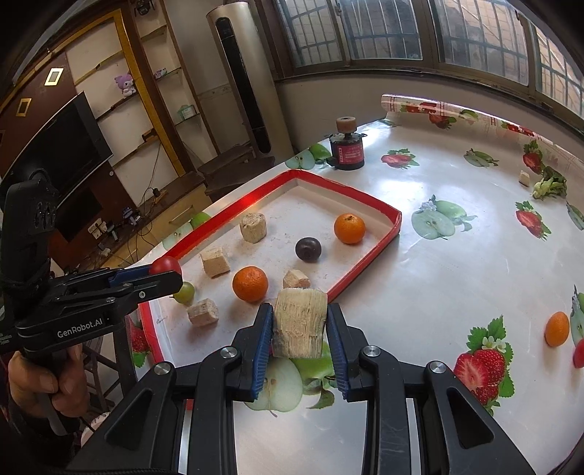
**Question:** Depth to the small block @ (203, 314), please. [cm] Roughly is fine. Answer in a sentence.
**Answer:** The distance from the camera to the small block @ (203, 314) is 21 cm.

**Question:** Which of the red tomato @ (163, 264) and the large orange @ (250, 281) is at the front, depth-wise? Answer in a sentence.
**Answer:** In this photo, of the red tomato @ (163, 264) and the large orange @ (250, 281), the one closer to the camera is the red tomato.

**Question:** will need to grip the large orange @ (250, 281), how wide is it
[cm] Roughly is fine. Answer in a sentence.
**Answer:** The span of the large orange @ (250, 281) from edge to edge is 4 cm.

